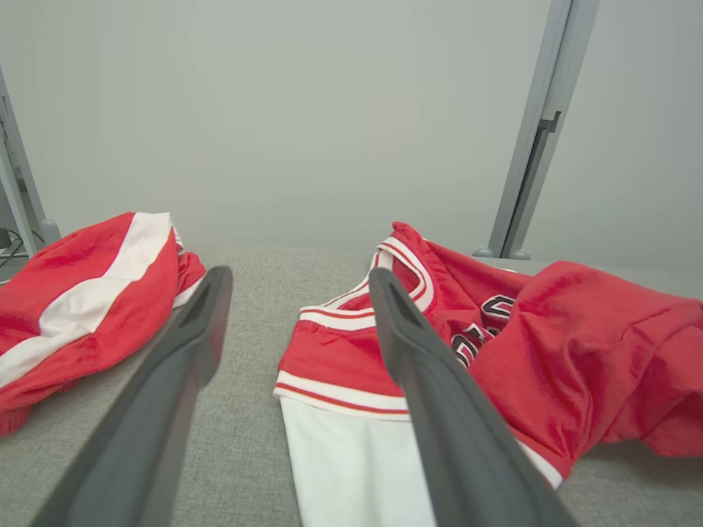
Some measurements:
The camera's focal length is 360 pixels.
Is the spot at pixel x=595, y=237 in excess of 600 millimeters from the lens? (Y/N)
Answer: Y
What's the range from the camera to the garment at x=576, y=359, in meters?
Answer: It's about 0.203 meters away.
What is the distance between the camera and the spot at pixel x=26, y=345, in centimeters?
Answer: About 20.5 centimeters from the camera.
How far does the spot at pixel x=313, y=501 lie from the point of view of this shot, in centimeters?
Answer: Maybe 17.7 centimeters.
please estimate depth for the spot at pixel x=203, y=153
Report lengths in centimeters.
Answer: The camera is 65.9 centimeters from the spot at pixel x=203, y=153.
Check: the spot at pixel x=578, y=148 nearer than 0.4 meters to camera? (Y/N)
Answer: N
